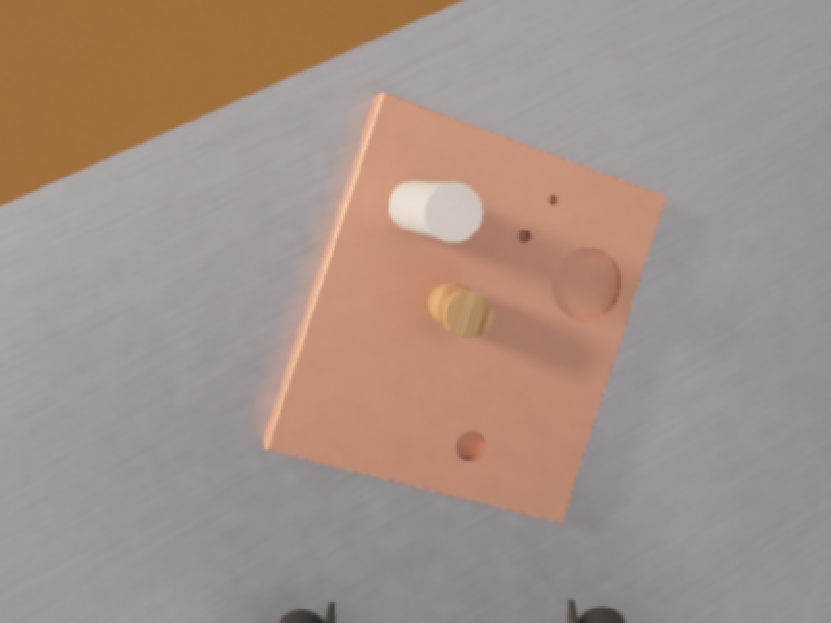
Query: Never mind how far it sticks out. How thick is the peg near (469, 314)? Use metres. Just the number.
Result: 0.02
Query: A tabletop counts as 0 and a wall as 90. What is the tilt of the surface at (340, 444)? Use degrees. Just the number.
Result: 0
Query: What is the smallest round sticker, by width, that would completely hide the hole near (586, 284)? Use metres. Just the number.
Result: 0.03
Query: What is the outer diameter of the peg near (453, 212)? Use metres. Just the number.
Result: 0.02
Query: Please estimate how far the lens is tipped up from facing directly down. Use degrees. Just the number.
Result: 14
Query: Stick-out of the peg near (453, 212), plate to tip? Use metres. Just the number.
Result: 0.07
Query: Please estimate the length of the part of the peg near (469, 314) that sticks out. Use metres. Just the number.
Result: 0.03
